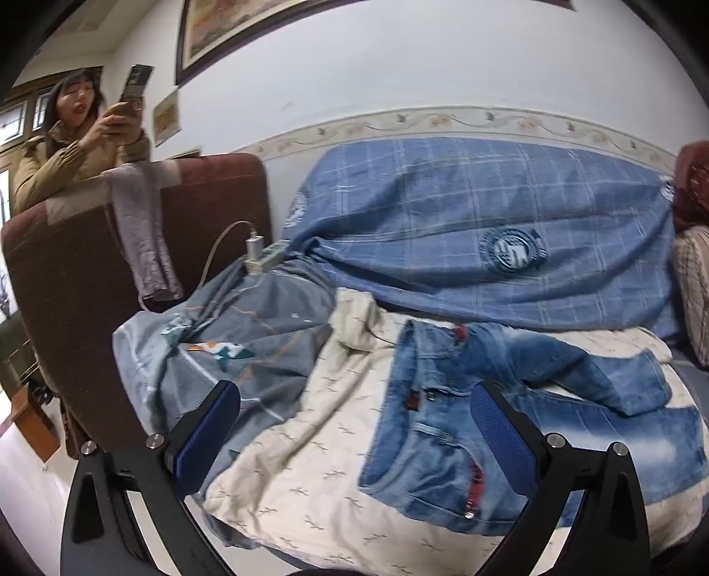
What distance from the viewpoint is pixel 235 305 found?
1.702 feet

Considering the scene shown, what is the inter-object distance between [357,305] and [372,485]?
1.158 feet

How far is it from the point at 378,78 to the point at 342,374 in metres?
0.939

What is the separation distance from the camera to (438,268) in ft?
1.829

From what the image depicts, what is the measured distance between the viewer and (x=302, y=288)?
0.634 m

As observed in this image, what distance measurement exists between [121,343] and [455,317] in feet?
2.115

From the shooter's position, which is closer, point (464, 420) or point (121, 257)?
point (464, 420)

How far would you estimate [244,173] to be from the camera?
0.896 meters

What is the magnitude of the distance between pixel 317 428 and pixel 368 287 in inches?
13.36

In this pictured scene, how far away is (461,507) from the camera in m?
0.211

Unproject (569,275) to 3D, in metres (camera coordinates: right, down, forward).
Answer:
(0.477, -0.065, 0.460)

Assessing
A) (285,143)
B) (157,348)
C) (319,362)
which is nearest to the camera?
(157,348)

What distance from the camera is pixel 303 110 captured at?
841 mm

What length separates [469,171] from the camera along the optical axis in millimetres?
538

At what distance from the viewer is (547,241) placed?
483mm

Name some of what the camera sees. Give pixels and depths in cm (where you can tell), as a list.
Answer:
- person (80, 151)
- pants (426, 443): 28.3 cm
- grey printed duvet (231, 328): 45.9 cm
- brown headboard (89, 275)
- power strip (265, 259): 66.8 cm

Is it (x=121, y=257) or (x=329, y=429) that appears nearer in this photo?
(x=329, y=429)

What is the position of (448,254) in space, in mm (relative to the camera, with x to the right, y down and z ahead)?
(209, -109, 566)
